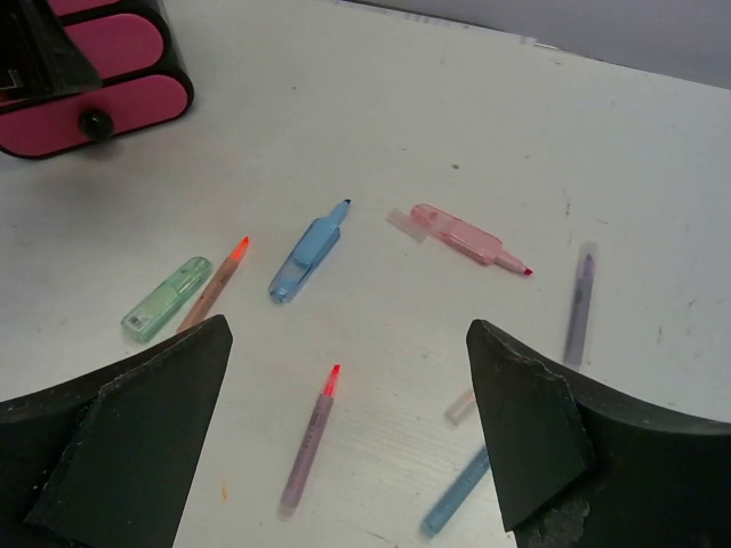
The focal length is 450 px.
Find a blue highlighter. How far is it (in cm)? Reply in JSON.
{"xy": [306, 257], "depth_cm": 37.8}
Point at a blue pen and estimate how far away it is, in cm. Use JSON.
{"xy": [456, 490], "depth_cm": 29.8}
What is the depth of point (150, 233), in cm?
40.9
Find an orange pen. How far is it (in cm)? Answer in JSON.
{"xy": [214, 285], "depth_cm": 37.3}
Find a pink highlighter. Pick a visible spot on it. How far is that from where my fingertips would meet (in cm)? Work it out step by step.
Where the fingertips would meet: at (346, 330), depth ≈ 14.9 cm
Pink highlighter: at (463, 239), depth ≈ 38.7 cm
Ahead = object depth − fingertip depth = 38.7 − 14.9 = 23.8 cm
Right of the fingertips ≈ 9.0 cm
Down from the fingertips ≈ -5.3 cm
Total distance = √(ahead² + right² + down²) = √(23.8² + 9.0² + (-5.3)²) = 26.0 cm
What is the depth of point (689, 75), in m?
0.527
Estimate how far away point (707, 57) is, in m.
0.506
